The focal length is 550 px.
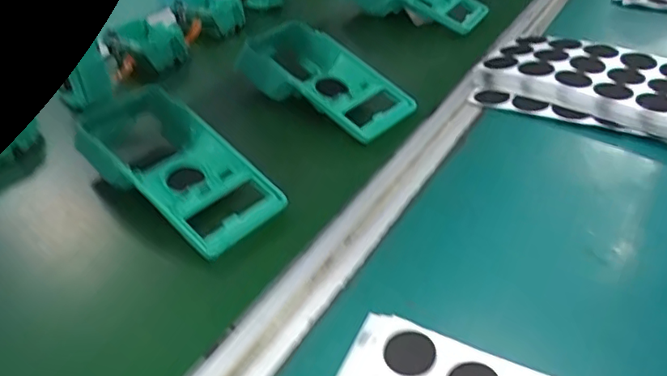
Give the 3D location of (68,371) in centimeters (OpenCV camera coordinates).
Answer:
(-42.5, 29.4, 88.1)

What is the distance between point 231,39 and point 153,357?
53.3 cm

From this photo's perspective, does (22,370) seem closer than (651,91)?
No

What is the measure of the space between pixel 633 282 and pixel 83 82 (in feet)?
1.782

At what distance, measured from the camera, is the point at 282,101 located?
0.560 metres

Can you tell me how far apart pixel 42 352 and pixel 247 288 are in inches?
23.75

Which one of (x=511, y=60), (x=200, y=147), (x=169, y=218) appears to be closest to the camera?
(x=169, y=218)

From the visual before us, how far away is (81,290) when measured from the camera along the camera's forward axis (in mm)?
927

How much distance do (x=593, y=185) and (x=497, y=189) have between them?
0.273ft

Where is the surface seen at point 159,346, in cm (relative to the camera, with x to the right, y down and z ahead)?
(-29.0, 26.3, 91.2)

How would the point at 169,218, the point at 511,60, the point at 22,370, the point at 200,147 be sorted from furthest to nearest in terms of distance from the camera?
1. the point at 22,370
2. the point at 511,60
3. the point at 200,147
4. the point at 169,218

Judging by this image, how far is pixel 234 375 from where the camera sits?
0.310m

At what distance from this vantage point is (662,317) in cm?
45.8

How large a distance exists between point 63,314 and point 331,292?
724 mm

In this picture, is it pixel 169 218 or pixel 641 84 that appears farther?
pixel 641 84

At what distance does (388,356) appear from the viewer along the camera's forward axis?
0.304 meters

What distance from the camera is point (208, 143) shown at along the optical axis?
0.456 meters

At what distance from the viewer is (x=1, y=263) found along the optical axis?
91.3 cm

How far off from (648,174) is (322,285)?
0.978 feet

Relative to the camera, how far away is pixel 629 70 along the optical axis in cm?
54.7

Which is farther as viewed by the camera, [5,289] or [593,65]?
[5,289]

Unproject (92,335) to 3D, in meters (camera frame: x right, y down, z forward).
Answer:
(-0.398, 0.244, 0.907)

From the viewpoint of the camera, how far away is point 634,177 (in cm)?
46.5
